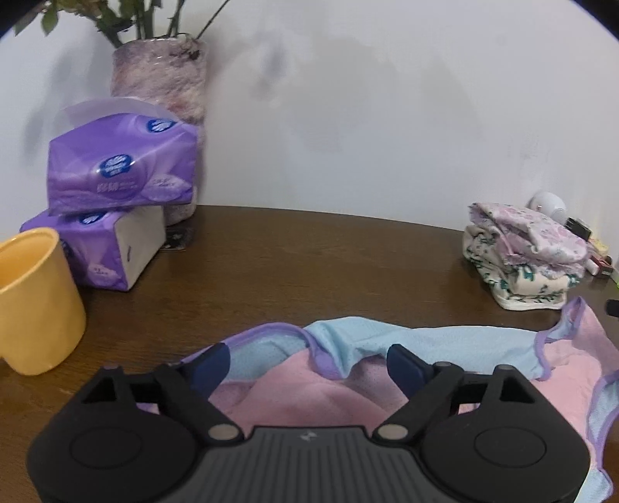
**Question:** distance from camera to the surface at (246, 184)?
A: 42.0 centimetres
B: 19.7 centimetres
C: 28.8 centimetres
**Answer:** A

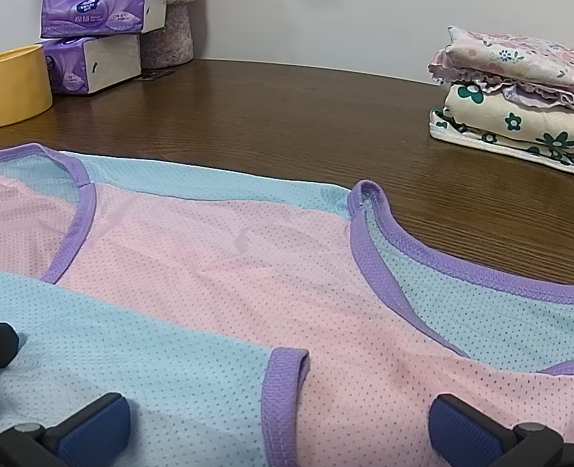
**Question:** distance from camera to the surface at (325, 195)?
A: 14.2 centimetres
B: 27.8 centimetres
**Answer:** B

